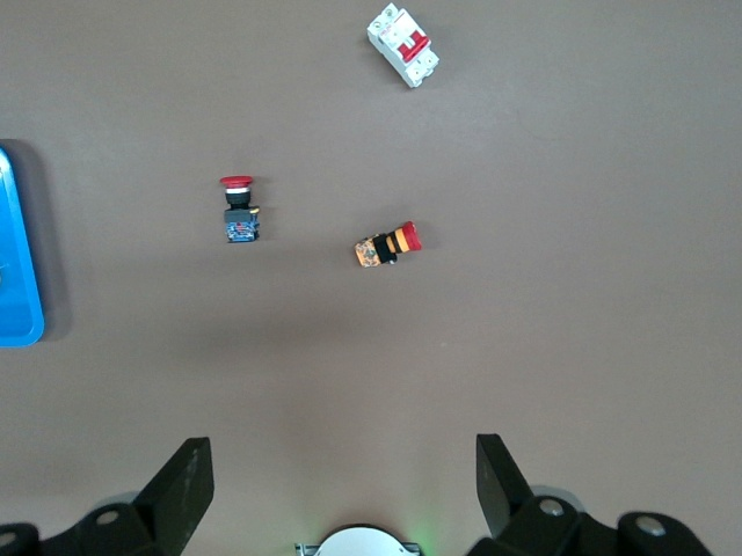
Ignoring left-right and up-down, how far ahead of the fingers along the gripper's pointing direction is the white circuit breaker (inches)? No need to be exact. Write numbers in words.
Thirteen inches.

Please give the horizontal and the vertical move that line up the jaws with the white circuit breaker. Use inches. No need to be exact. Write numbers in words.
Right: two inches, up: eleven inches.

